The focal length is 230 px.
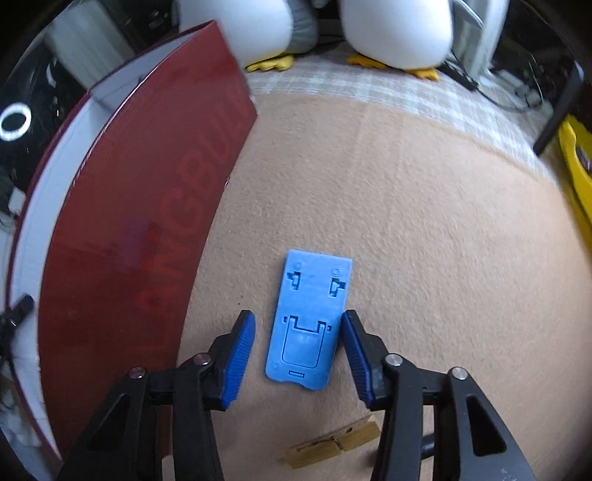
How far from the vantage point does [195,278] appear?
0.145 m

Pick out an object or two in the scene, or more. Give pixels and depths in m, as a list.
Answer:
- blue plastic plate (308,321): 0.123 m
- wooden clothespin (335,446): 0.095 m

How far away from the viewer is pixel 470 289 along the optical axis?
0.377 ft

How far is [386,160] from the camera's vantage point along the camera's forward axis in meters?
0.146

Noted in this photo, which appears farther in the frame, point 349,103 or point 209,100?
point 349,103

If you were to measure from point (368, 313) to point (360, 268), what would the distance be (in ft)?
0.087

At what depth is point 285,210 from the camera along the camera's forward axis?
0.484 ft

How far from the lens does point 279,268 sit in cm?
13.9

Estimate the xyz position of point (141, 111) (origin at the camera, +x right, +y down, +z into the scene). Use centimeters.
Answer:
(-7.0, -6.5, 6.9)

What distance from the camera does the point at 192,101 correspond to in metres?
0.097

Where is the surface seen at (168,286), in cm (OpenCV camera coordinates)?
(-7.6, 1.8, 12.0)

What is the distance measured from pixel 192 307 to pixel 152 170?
93 mm

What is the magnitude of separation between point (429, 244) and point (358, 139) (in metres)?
0.094

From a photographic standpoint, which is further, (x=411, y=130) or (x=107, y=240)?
(x=411, y=130)

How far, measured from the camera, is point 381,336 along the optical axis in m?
0.119

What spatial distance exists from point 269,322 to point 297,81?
0.752 feet

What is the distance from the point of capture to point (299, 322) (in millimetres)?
123

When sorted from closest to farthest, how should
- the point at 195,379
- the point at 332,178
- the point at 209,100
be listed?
the point at 195,379 < the point at 209,100 < the point at 332,178
